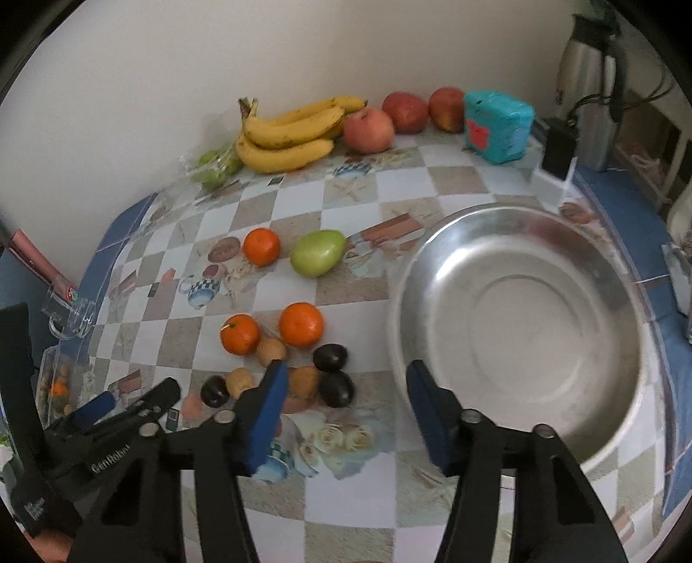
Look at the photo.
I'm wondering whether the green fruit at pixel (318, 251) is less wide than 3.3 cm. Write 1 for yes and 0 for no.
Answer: 0
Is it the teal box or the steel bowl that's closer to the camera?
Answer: The steel bowl.
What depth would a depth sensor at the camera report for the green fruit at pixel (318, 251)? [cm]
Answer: Around 23.0 cm.
